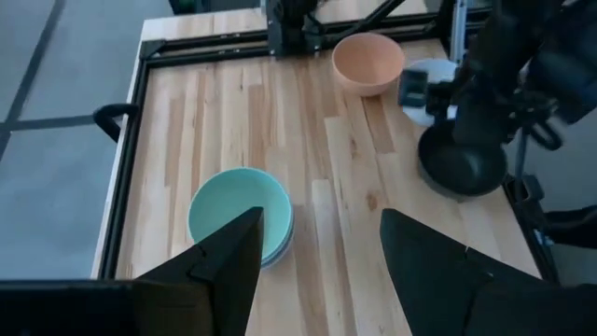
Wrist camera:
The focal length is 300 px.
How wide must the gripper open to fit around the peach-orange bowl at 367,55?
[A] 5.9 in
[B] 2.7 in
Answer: A
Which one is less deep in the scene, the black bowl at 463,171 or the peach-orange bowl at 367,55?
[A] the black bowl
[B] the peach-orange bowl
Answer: A
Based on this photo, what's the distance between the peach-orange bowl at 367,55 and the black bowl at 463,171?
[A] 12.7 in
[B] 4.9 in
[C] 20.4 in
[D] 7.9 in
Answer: A
